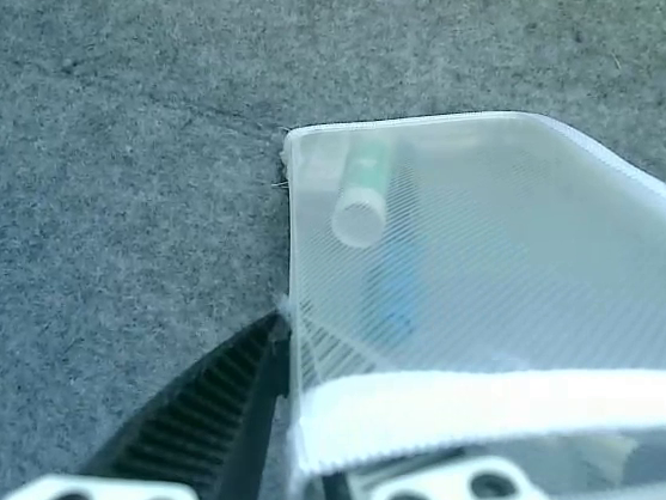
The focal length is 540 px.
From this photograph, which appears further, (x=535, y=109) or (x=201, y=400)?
(x=535, y=109)

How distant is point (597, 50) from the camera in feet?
0.859

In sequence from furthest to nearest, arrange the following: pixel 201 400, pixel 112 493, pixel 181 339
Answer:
pixel 181 339, pixel 201 400, pixel 112 493

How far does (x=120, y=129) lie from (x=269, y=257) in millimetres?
99

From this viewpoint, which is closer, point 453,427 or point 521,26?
point 453,427

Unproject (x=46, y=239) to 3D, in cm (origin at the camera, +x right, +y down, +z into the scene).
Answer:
(-14.1, -0.5, 26.4)

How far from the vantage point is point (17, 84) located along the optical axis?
27.1 cm

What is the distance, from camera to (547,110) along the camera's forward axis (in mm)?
261

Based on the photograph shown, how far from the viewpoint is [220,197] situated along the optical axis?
0.262 meters

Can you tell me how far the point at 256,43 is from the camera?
0.267 metres

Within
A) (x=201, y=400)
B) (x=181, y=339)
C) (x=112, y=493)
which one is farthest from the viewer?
(x=181, y=339)

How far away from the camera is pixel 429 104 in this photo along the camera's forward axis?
0.262 m

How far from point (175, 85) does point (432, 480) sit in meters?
0.243

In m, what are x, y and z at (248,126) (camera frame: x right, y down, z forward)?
(-0.042, -0.061, 0.265)

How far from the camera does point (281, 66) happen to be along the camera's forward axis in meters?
0.266

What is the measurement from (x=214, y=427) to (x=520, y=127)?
0.710 feet

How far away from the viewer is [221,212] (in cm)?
26.2

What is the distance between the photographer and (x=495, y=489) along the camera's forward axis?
0.248 feet

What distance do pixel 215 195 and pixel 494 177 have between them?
131 mm

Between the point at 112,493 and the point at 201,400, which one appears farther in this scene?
the point at 201,400

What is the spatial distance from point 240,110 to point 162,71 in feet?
0.148

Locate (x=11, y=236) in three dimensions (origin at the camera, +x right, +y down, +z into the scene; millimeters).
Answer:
(-159, -7, 265)

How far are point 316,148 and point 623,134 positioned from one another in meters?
0.145
